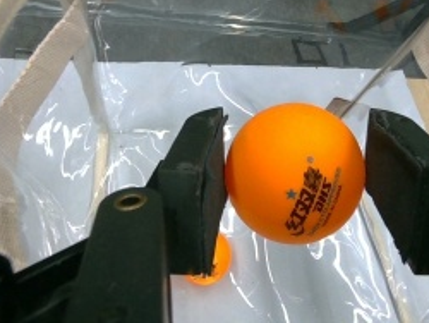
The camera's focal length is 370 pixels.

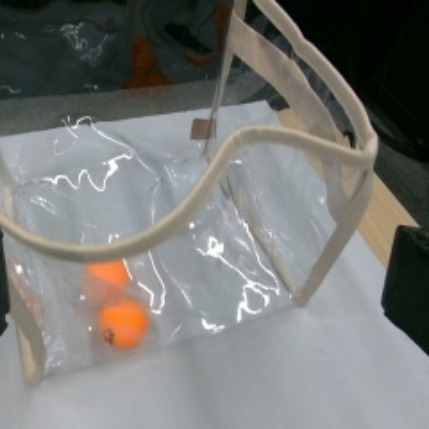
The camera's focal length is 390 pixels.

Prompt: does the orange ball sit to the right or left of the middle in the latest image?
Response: left

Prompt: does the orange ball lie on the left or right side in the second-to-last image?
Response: right

